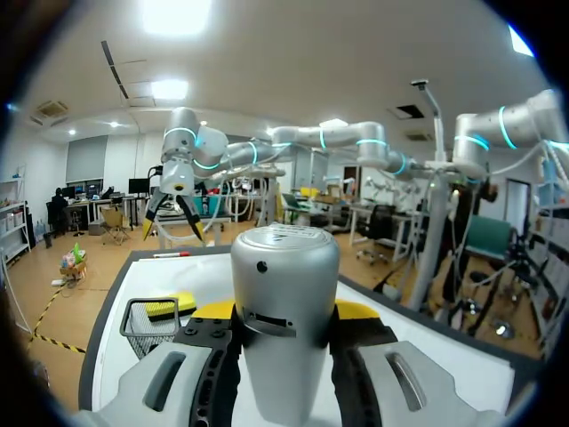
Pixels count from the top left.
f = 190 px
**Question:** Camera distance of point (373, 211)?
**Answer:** about 2.682 m

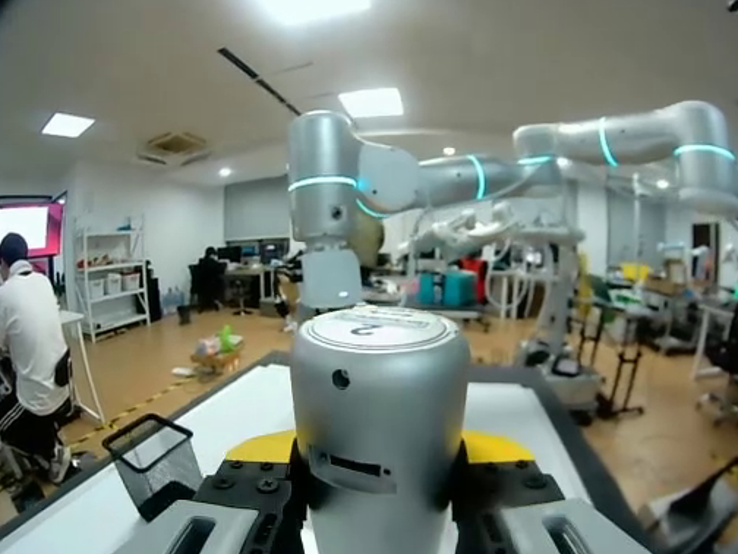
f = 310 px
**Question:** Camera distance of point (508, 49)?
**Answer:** about 1.762 m

